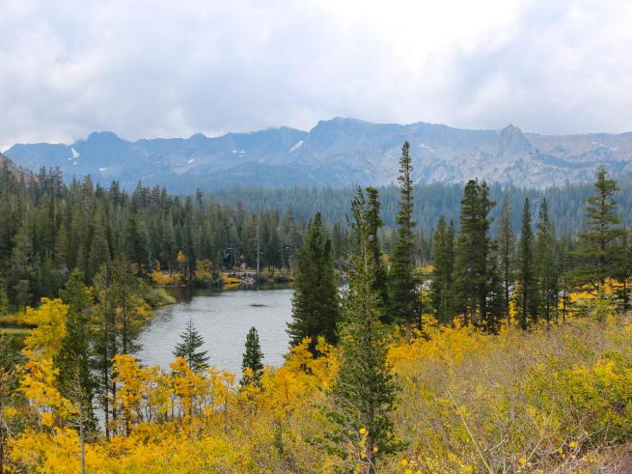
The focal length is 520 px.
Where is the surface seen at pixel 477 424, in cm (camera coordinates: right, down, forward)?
(446, 519, 1451)

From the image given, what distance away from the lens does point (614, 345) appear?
17.6 m

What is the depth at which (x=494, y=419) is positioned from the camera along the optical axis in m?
13.6

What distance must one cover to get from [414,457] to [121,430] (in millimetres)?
23389

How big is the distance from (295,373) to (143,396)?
9.79 m

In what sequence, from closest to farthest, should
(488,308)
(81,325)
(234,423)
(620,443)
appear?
(620,443), (234,423), (81,325), (488,308)

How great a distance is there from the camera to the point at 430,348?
31064mm

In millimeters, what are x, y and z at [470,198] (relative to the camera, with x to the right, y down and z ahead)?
(12587, -3142, 42733)

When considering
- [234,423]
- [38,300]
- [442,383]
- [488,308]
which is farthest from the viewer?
[38,300]

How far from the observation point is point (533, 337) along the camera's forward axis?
93.8 ft

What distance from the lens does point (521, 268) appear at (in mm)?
48667

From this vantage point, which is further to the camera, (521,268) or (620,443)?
(521,268)

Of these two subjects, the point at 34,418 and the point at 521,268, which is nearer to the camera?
the point at 34,418

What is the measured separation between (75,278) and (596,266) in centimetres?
3794

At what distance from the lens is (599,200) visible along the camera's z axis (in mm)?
35767

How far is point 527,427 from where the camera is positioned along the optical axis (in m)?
13.1

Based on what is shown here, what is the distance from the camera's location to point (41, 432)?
22276mm

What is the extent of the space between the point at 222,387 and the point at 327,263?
16.0 metres

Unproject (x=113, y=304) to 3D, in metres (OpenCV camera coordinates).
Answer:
(-14.45, 4.82, 36.56)

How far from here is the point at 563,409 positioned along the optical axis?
549 inches

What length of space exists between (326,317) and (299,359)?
5.94m

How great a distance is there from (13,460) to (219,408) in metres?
20.7

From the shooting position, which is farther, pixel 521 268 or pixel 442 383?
pixel 521 268
